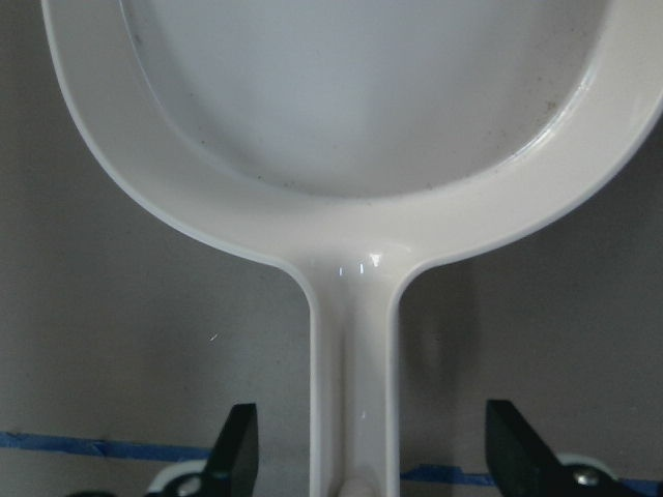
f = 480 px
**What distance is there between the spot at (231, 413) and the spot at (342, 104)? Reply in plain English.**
A string stretched from the spot at (231, 413) to the spot at (342, 104) would measure 13.4 centimetres.

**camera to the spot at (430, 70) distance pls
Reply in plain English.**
The spot at (430, 70) appears at a camera distance of 20.3 centimetres.

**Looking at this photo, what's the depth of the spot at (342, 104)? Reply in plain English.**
The distance between the camera and the spot at (342, 104) comes out to 21.0 centimetres.

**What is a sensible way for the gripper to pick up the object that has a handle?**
Close the fingers on both sides of the narrow handle and lift it slowly, keeping it level.

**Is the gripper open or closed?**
It is open.

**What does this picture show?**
A glossy white, rounded, shallow pan-like object with a grooved handle lies on a grey surface marked with a strip of blue tape, with dark gripper fingers on either side of the handle.

